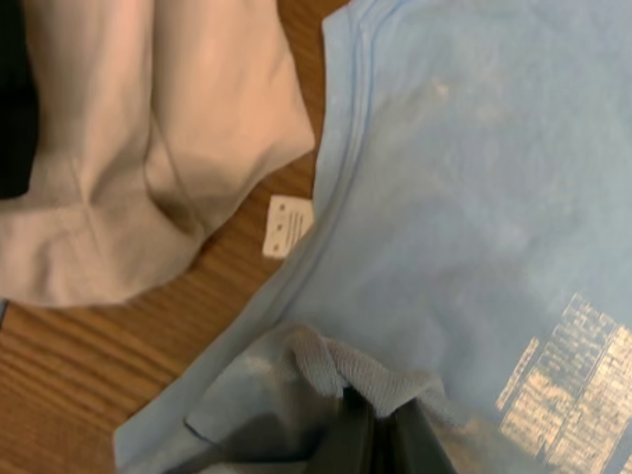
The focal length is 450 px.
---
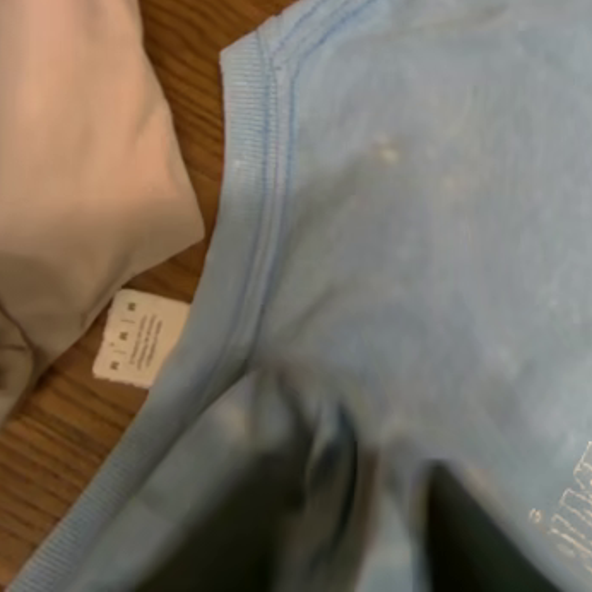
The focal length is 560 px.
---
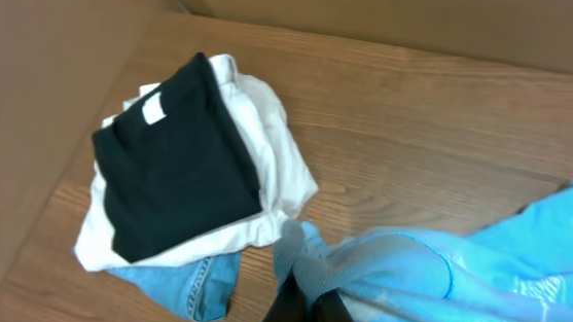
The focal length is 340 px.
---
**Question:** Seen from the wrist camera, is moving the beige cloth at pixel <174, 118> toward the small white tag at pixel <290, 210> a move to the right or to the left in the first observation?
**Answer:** right

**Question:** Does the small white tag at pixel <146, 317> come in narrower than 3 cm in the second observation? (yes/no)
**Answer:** yes

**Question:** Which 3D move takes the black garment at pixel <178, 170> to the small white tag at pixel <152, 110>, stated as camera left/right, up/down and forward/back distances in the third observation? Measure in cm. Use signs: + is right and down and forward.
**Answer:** (-3.5, -7.3, +0.8)

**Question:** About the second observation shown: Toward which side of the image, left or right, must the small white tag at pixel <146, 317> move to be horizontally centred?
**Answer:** right

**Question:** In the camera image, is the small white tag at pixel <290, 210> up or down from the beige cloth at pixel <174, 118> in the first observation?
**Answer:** down

